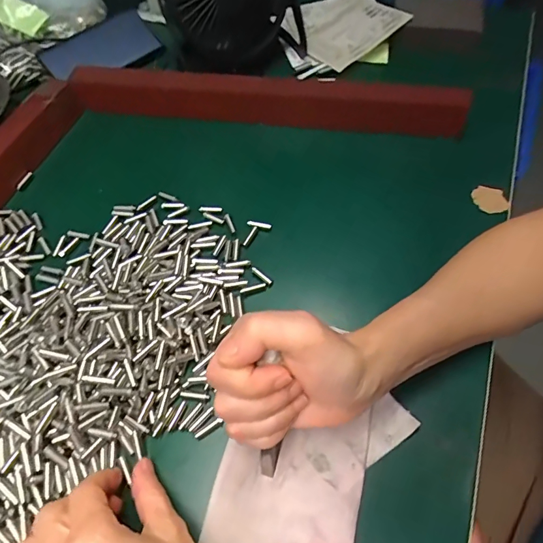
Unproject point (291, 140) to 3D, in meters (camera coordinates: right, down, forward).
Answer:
(0.021, -0.139, 0.433)

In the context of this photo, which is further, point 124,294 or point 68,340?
point 124,294

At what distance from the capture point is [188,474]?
0.264 m

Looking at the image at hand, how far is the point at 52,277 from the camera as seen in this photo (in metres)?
0.340

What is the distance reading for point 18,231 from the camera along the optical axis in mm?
365

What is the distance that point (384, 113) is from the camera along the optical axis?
15.06 inches

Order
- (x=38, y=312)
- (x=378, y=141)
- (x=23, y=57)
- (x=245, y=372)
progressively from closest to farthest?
(x=245, y=372) → (x=38, y=312) → (x=378, y=141) → (x=23, y=57)

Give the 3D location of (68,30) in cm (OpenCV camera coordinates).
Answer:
(-23.5, -27.9, 47.1)

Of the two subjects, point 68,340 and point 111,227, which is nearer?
point 68,340

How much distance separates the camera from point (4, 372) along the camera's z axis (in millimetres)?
286

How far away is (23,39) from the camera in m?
0.454

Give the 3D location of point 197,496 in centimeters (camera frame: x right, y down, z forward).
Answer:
(-4.7, 14.3, 25.8)

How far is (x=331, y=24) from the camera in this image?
484 millimetres

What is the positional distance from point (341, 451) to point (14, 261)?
30.5 cm

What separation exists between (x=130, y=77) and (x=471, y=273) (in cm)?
37.6

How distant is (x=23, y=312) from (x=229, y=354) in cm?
21.1

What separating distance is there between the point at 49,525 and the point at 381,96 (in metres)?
0.396

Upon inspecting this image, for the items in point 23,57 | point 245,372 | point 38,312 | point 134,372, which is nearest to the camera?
point 245,372

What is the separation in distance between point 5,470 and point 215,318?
0.164 metres

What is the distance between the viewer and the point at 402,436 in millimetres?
264

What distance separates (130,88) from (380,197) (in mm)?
296

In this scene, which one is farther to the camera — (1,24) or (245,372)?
(1,24)

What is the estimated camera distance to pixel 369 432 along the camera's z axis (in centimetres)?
26.5
